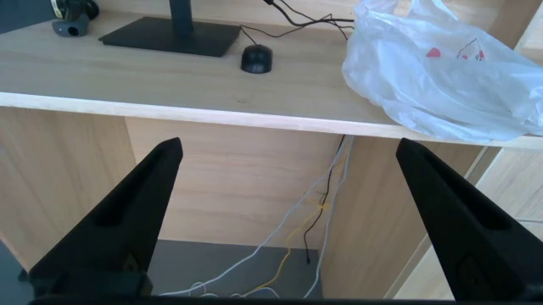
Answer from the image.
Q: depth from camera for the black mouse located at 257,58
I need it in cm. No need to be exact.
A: 44 centimeters
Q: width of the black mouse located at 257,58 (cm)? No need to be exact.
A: 5 centimeters
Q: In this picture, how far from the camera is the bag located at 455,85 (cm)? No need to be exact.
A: 27 centimeters
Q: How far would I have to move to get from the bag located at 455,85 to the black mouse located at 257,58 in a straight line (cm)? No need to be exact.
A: 28 centimeters
